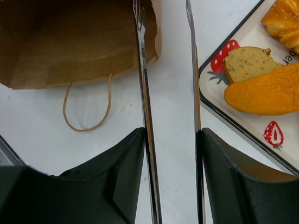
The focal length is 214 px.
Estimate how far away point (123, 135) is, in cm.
35.4
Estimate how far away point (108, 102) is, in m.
0.373
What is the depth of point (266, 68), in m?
0.340
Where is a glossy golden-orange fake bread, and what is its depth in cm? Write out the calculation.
Location: (283, 90)
Opposite edges: (282, 66), (288, 113)
Apparent size = sqrt((288 - 282)^2 + (113 - 66)^2) = 47 px
Real size: about 6.2 cm
Depth = focal length * real size / apparent size = 214 * 6.2 / 47 = 28.2 cm
